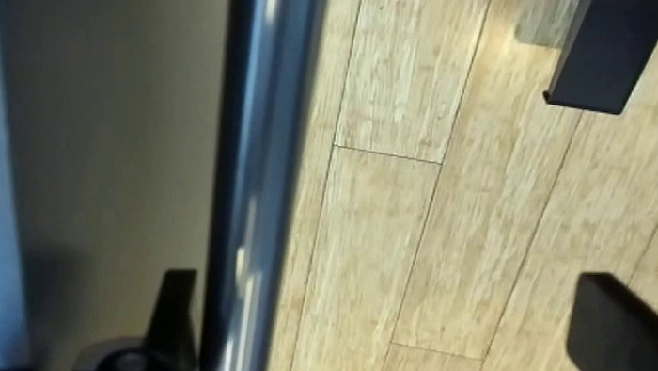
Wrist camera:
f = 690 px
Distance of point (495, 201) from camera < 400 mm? no
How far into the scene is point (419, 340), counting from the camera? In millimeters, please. 998 mm from the camera.
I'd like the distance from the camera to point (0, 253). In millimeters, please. That's 103 mm.
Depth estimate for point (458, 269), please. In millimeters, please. 938 mm or so.
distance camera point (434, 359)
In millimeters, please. Roughly 1013 mm from the viewpoint.
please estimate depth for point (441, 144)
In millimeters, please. Approximately 856 mm.
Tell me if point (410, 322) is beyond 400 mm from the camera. yes
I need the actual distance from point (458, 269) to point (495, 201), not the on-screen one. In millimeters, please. That's roughly 111 mm.
